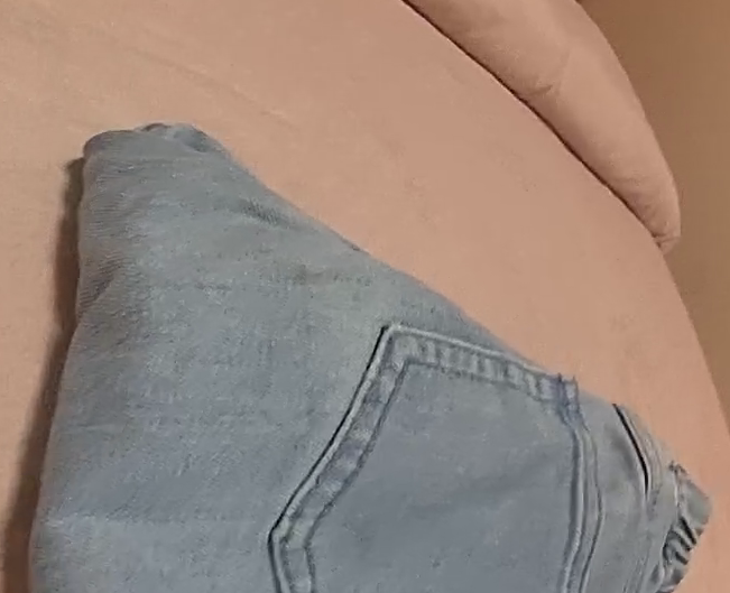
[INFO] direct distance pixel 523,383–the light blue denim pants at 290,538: 8.0 cm
